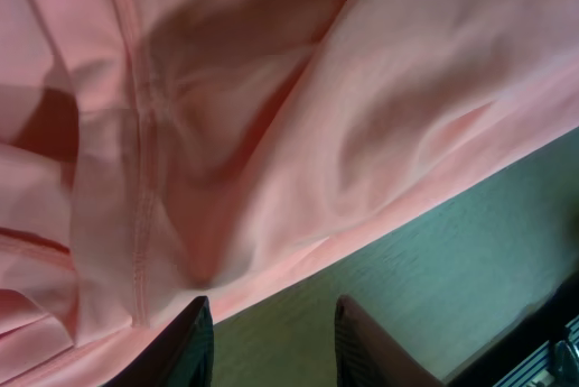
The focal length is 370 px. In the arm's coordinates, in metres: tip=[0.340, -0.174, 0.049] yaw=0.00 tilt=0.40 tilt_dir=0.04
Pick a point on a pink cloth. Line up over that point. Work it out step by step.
Pink cloth: pixel (187, 134)
Going straight down, the gripper lands at: (231, 236)
Error right in the picture ≈ -0.010 m
Error up in the picture ≈ 0.036 m
Picture right, in the arm's axes = (cos(yaw), sin(yaw)) = (cos(0.00), sin(0.00)) = (1.000, 0.000)
Picture up, in the arm's axes = (-sin(yaw), cos(yaw)) = (0.000, 1.000)
Move = error right · picture right + error up · picture up = -0.010 · (1.000, 0.000) + 0.036 · (0.000, 1.000) = (-0.010, 0.036) m
Target = tip + move = (0.340, -0.174) + (-0.010, 0.036) = (0.330, -0.138) m
Length of the move = √((-0.010)² + 0.036²) = 0.037 m
Lined up before moving (within 0.02 m)? 0.037 ≥ 0.02, so no
